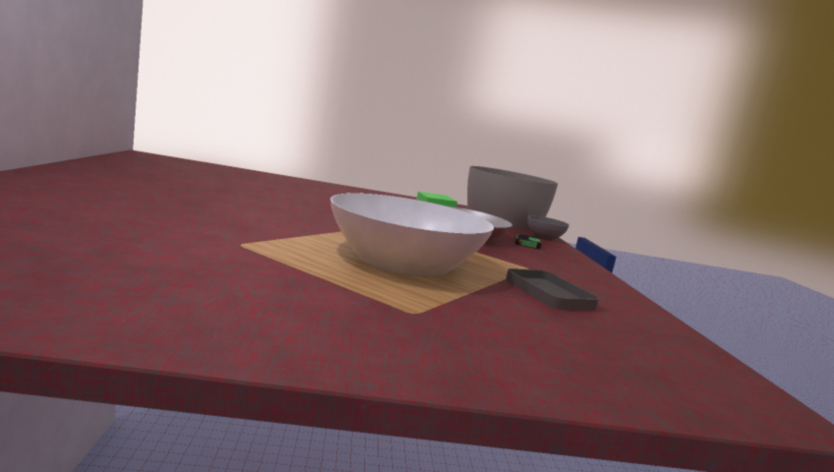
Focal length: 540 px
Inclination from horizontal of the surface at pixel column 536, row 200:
83°
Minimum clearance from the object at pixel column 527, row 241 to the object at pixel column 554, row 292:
0.232 m
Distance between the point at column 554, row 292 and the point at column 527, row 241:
0.297 m
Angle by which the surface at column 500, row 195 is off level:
83°
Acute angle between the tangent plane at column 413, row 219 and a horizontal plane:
58°
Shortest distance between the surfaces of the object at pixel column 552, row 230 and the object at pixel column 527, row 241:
0.038 m
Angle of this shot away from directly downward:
78°
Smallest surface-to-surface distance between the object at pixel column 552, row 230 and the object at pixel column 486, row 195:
0.018 m
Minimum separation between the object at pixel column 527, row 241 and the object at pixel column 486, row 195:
0.115 m
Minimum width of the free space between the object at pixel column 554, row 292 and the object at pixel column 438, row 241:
0.053 m
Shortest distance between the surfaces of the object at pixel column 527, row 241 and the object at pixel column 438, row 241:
0.229 m
